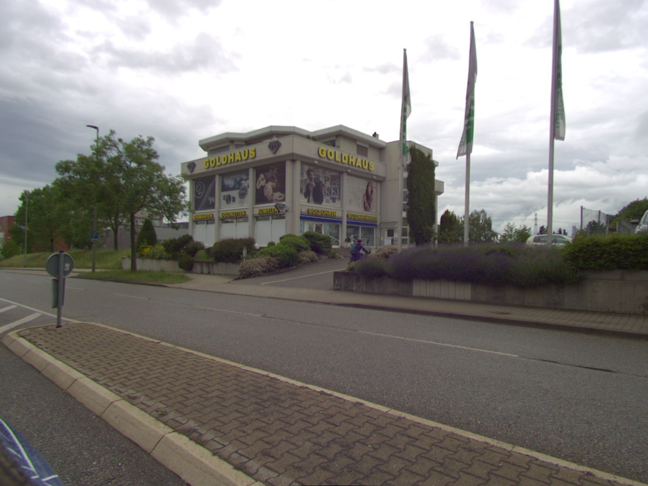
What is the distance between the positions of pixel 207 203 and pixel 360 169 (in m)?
16.0

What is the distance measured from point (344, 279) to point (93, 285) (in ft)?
48.8

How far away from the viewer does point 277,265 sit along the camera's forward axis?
76.8 ft

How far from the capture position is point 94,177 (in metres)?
24.2

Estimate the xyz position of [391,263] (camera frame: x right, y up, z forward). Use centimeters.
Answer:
(230, -69, 1362)

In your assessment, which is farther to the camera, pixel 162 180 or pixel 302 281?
pixel 162 180

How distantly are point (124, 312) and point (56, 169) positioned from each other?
60.7ft

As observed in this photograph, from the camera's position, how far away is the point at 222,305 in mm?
12303

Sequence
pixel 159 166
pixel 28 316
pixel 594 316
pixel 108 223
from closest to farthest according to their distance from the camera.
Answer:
1. pixel 594 316
2. pixel 28 316
3. pixel 159 166
4. pixel 108 223

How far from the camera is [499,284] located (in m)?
11.2

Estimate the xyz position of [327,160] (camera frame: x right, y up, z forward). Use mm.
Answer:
(299, 7014, 35229)

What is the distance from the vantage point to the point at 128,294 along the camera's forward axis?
53.3 ft

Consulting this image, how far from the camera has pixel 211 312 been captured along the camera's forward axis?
10588 millimetres

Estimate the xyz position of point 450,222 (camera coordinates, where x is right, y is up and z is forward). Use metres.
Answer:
(13.91, 2.19, 43.75)

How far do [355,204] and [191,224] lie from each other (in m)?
17.6

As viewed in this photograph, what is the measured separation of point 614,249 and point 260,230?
29426 mm

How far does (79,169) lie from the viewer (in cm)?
2282

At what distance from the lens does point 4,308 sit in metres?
11.7

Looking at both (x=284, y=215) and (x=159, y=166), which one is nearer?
(x=159, y=166)

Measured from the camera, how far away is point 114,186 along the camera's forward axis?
78.8 ft

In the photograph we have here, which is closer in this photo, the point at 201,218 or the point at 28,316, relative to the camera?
the point at 28,316

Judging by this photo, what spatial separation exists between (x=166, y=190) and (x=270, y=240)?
12490 millimetres

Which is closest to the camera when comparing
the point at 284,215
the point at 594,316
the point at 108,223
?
the point at 594,316
